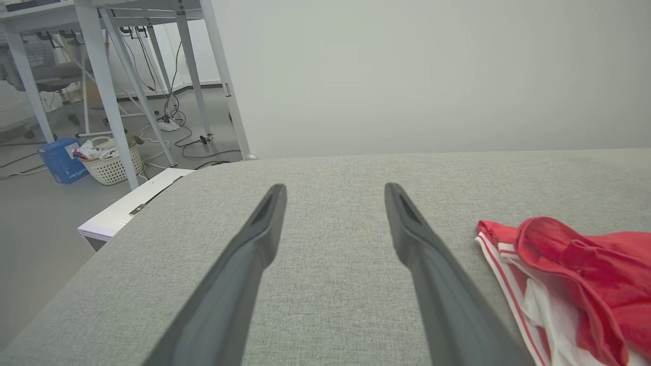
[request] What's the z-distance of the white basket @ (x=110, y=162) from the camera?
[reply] roughly 116.3 cm
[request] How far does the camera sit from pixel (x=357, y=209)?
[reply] roughly 31.1 cm
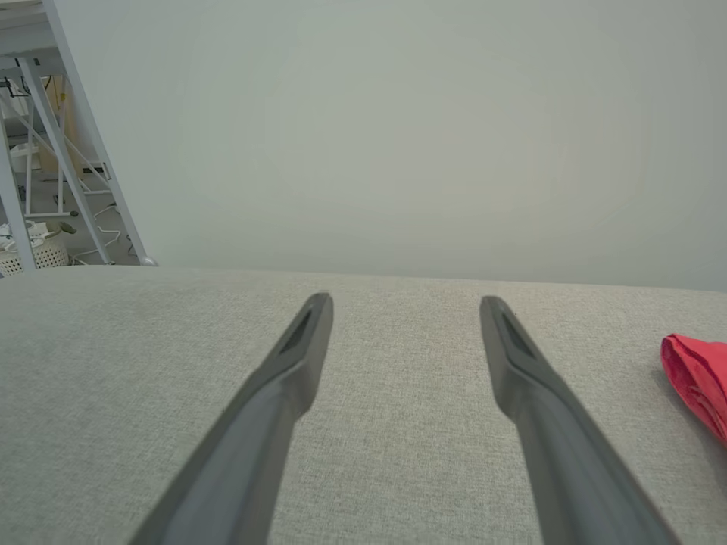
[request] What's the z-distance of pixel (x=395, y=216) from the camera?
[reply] roughly 64.3 cm
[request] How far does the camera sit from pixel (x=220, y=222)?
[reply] roughly 76.6 cm
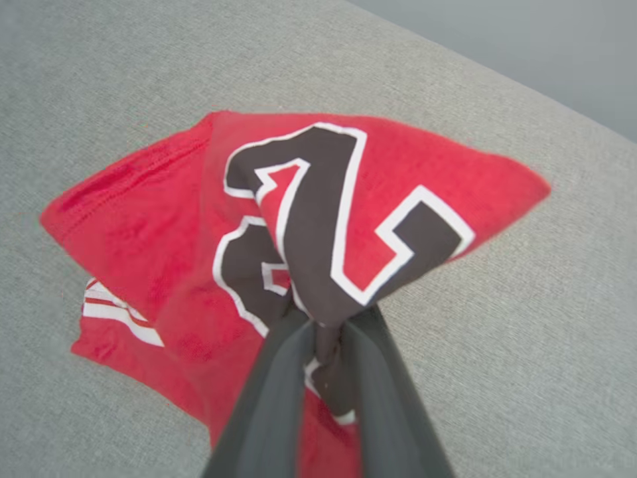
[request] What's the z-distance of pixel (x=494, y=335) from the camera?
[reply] roughly 22.4 cm
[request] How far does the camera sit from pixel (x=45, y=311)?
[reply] roughly 21.0 cm
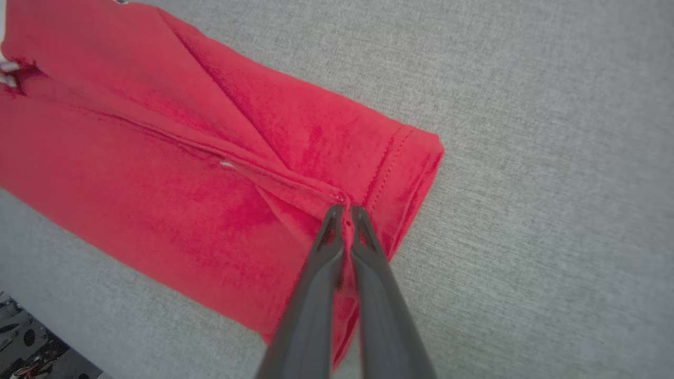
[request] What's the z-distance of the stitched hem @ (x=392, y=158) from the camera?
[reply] roughly 11.8 cm
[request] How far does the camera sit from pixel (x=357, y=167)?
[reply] roughly 12.3 cm
